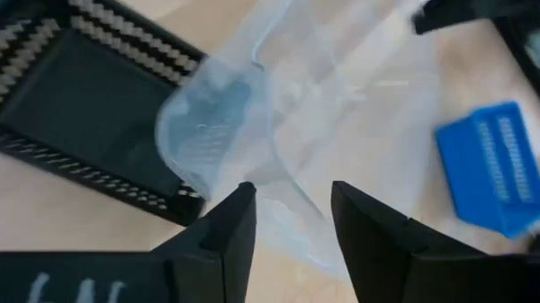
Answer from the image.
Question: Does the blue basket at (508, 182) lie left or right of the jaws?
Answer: right

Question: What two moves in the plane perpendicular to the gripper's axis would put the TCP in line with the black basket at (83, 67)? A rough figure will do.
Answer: left by 147mm / up by 32mm

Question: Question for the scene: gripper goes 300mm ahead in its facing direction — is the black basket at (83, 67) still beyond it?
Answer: no

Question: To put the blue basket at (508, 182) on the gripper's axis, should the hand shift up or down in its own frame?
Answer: down

